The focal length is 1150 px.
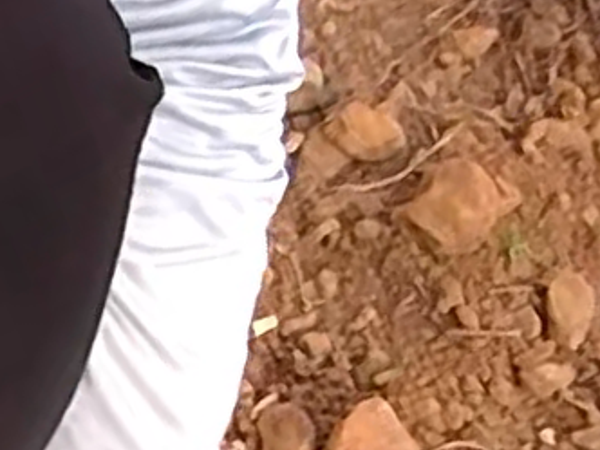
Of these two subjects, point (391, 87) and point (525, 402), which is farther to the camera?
point (391, 87)

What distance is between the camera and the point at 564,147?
2.679 ft

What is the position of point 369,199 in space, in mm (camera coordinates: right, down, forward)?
(48, -18, 811)

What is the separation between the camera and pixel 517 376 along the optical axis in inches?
28.25

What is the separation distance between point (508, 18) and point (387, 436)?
38.6 cm

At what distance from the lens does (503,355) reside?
72.2 centimetres

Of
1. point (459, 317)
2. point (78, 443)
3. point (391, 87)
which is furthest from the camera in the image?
point (391, 87)

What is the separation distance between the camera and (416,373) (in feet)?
2.34

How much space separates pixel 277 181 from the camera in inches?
14.63

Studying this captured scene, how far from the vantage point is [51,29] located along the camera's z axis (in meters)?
0.23

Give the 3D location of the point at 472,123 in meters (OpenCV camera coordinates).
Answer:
(0.121, -0.072, 0.823)

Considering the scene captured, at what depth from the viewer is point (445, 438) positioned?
0.68 metres

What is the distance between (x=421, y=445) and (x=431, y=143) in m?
0.24

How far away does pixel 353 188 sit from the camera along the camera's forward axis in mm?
821

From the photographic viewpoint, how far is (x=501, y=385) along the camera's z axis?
0.71 metres

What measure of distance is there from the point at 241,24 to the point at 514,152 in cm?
48.8

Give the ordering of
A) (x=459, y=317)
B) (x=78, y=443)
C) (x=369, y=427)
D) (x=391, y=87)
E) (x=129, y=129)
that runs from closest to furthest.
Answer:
(x=129, y=129)
(x=78, y=443)
(x=369, y=427)
(x=459, y=317)
(x=391, y=87)

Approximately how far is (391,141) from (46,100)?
2.009 feet

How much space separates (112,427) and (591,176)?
0.54m

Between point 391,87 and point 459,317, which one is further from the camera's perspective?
point 391,87

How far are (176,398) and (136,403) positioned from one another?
1.2 centimetres

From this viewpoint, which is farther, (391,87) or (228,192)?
(391,87)

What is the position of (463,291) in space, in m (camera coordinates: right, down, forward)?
(0.104, 0.043, 0.746)
